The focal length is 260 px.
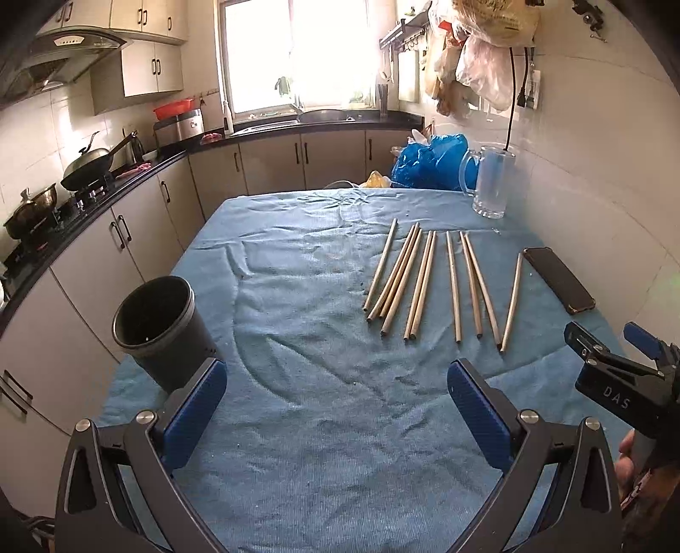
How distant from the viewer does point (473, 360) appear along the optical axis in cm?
23.9

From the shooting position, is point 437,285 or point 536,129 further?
point 536,129

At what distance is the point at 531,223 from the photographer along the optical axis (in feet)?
1.856

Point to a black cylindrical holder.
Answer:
[159, 331]

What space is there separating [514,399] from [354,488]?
17.2cm

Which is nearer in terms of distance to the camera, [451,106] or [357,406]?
[357,406]

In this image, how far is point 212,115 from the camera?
1544 millimetres

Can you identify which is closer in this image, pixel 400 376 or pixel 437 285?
pixel 400 376

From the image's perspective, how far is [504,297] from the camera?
30.7cm

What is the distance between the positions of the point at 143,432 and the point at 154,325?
0.182 m

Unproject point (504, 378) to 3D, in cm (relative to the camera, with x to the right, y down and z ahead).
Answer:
(17.1, 9.7, 21.7)

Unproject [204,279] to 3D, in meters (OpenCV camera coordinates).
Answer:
(-0.198, -0.008, 0.353)

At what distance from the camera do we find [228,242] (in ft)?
1.406

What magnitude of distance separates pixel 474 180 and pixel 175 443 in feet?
2.747

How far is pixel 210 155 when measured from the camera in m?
1.299

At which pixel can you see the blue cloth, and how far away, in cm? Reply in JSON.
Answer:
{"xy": [306, 340], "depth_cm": 27.0}

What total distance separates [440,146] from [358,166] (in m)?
0.791

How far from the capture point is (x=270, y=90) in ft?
5.110

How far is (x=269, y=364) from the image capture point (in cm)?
24.7
